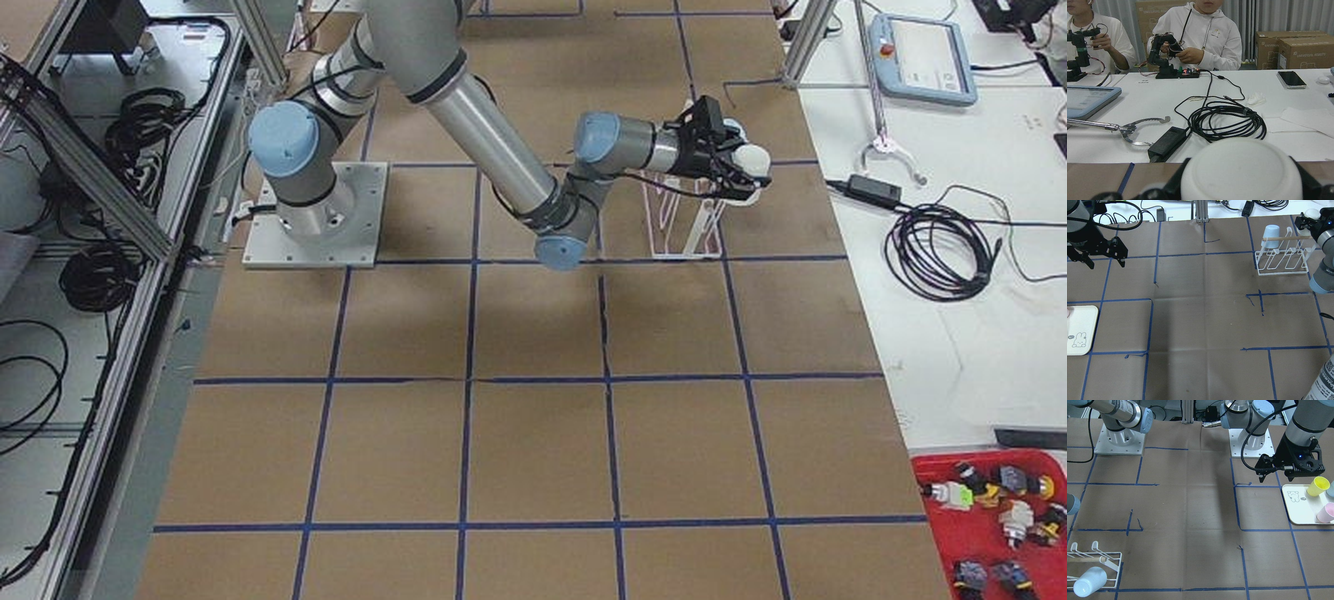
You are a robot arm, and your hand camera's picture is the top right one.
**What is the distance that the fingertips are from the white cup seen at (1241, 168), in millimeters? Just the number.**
49

